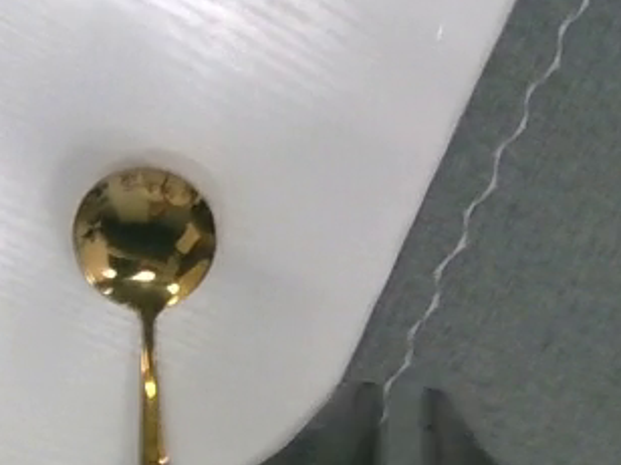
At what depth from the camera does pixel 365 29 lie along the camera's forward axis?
24.8 centimetres

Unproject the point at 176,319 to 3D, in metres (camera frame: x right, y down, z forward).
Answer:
(-0.042, 0.028, 0.257)

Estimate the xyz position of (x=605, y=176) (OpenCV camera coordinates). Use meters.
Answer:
(0.107, -0.021, 0.277)

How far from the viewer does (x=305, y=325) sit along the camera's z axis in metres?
0.267

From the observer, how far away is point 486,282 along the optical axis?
0.908 feet

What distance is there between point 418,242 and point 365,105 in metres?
0.049

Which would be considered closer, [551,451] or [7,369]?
[7,369]

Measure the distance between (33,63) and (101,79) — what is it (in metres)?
0.018

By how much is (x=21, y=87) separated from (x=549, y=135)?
6.49 inches

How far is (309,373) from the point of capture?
0.271m

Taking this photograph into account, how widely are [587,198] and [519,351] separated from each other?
6.2 centimetres

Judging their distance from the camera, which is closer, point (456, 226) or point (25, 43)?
point (25, 43)

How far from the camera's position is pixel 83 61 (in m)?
0.235

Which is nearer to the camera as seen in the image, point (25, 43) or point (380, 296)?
point (25, 43)

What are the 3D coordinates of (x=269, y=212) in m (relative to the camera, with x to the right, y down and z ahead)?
(-0.012, -0.006, 0.255)

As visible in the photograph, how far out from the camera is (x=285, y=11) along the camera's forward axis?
0.243m

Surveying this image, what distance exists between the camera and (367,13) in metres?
0.248

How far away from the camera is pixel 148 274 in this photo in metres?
0.245

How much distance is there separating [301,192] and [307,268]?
1.00 inches

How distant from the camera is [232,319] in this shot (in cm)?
26.1

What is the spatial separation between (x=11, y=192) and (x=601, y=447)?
23.6cm
